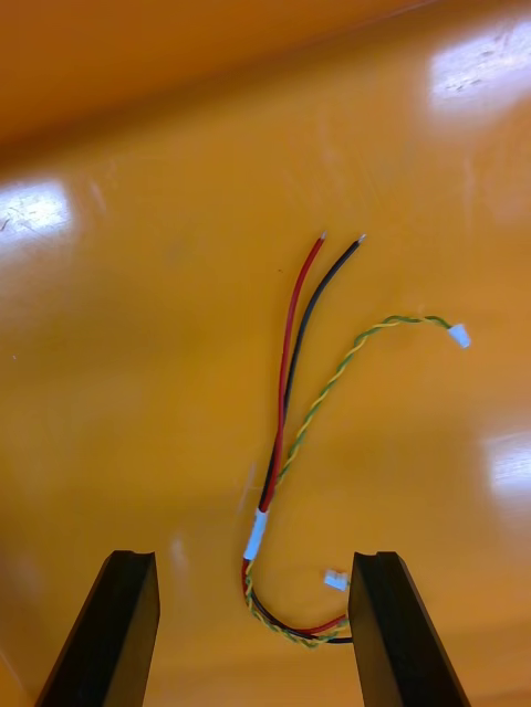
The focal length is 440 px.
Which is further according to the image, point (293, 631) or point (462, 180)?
point (293, 631)

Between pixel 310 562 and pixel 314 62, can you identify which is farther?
pixel 310 562

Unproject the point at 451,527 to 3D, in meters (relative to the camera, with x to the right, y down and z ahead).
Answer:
(0.075, 0.067, 0.167)

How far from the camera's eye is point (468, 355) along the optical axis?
0.144 m

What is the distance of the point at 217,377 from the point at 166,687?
16.1cm

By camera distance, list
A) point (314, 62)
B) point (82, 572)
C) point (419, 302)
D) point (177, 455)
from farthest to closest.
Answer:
point (82, 572), point (177, 455), point (419, 302), point (314, 62)

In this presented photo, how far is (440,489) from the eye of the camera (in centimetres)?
16.2

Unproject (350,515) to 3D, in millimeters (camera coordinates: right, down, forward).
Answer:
(36, 62, 167)

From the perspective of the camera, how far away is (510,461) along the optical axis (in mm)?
156

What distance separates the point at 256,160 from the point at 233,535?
0.136 metres

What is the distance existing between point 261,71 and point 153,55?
0.030 m

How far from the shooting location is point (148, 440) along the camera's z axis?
0.525 feet

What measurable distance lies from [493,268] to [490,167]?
3.0 cm

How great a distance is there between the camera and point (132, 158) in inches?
5.10

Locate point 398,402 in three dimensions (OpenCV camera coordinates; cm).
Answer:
(4.9, 1.7, 15.1)

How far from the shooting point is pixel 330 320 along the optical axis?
14.3 centimetres

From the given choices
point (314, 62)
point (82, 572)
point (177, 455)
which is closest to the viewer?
point (314, 62)

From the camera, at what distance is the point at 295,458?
16.0cm

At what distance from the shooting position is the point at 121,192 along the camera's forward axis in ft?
0.435

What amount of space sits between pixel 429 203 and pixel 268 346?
0.066m

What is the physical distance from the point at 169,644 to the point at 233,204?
7.43 inches

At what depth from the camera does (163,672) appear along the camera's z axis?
0.654 ft

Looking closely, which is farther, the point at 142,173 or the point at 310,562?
the point at 310,562
